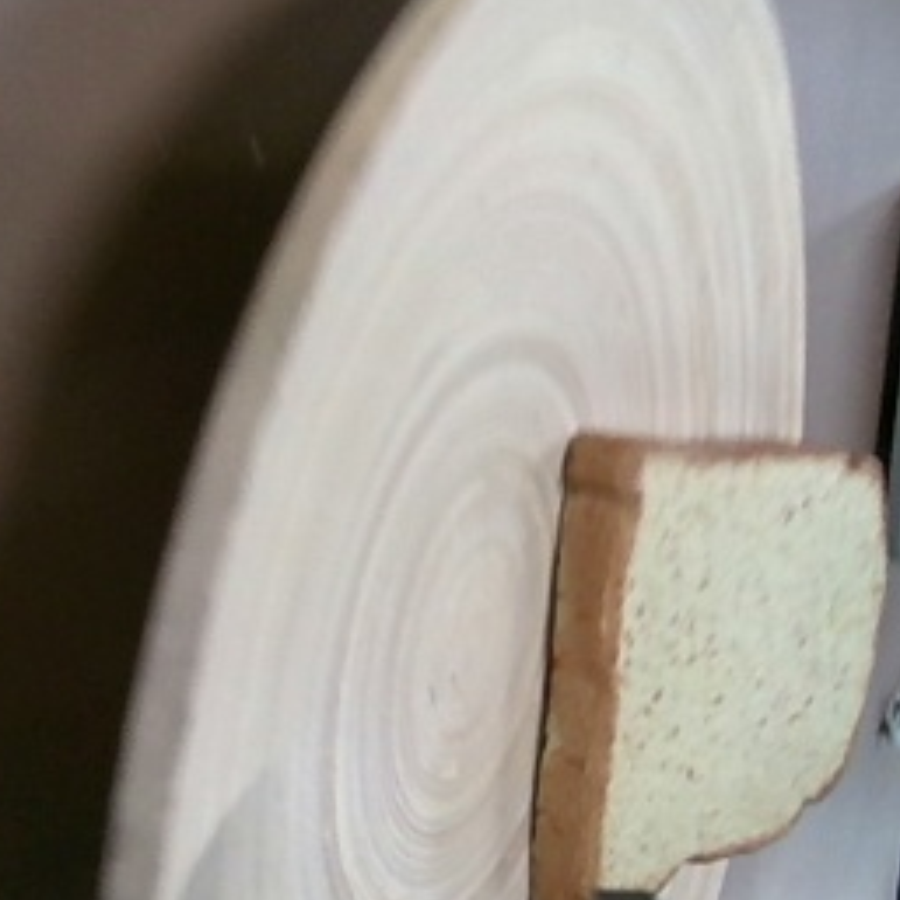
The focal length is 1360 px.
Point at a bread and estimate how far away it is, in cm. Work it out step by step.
Position in the image: (716, 604)
Edges: (694, 859), (731, 447)
Size in the image = √((731 − 694)² + (859 − 447)²) = 414 px
Real size ≈ 10.5 cm
Distance from the camera = focal length × real size / size in the image = 1360 × 10.5 / 414 = 34.5 cm
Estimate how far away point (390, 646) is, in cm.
24.3
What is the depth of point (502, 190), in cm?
24.5
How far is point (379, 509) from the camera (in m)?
0.23
